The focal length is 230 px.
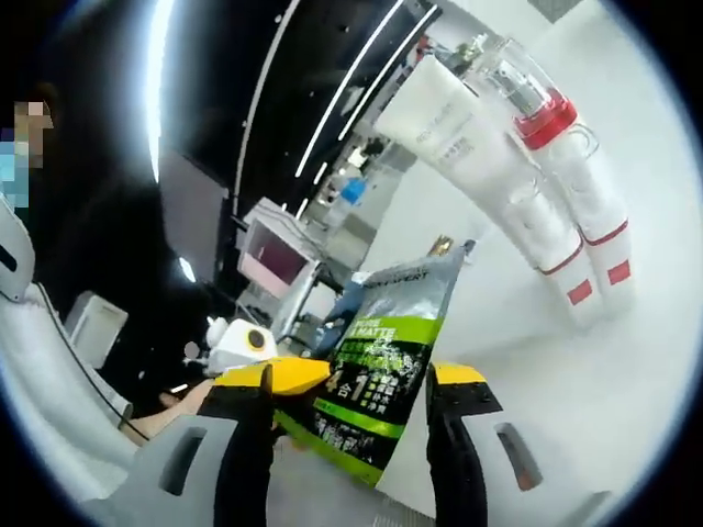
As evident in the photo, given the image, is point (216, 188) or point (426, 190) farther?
point (426, 190)

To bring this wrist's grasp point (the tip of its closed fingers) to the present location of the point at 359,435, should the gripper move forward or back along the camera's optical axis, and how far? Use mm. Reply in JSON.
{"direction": "back", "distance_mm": 35}

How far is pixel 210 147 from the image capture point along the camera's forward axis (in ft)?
7.90

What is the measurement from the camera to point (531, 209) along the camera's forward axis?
0.237 ft

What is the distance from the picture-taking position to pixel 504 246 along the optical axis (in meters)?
0.22

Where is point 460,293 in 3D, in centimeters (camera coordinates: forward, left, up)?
(25.7, -13.6, -3.6)

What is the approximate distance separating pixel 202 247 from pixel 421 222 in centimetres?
74.9

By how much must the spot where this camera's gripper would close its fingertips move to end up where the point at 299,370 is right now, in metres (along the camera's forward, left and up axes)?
(0.008, 0.042, -0.013)

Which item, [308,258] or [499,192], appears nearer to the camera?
[499,192]

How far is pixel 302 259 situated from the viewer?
0.70 metres

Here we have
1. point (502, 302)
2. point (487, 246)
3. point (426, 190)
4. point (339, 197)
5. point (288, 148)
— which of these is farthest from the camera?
point (288, 148)

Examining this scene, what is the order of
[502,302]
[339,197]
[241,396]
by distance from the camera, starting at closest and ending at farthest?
[241,396], [502,302], [339,197]

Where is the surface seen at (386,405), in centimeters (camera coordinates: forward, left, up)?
(9.5, -1.8, -6.7)

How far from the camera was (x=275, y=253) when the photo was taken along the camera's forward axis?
0.73 m

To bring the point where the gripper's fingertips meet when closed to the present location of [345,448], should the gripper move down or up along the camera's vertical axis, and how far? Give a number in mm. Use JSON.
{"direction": "down", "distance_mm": 40}

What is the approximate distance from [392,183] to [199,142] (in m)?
2.45

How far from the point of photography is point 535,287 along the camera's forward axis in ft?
0.51

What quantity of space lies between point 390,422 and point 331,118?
187.73 inches

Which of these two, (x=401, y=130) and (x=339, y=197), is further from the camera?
(x=339, y=197)

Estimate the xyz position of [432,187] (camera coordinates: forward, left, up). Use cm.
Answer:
(60.5, -23.9, 21.8)

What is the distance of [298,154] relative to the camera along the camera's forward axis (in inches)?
170.53

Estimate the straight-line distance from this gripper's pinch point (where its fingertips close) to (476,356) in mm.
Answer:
122

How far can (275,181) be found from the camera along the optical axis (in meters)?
4.52

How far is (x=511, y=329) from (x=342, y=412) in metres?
0.15

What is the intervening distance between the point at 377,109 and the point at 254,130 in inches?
91.18

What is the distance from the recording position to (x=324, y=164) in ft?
15.33

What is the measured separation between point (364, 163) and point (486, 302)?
460.1 centimetres
